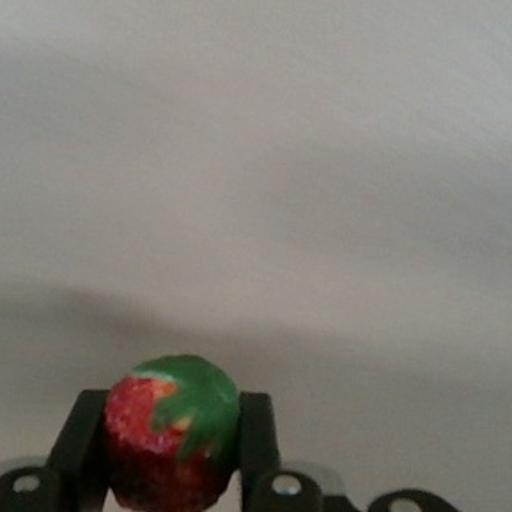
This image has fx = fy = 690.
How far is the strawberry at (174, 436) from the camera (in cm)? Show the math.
Actual size ≈ 2.6 cm
Opposite edges: (107, 436), (236, 436)
Size in the image = 236 − 107 = 129 px
Depth = focal length × actual size ÷ size in the image = 690 × 2.6 ÷ 129 = 13.9 cm
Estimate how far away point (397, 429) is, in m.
0.199
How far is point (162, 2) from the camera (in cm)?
18.4
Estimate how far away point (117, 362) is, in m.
0.200
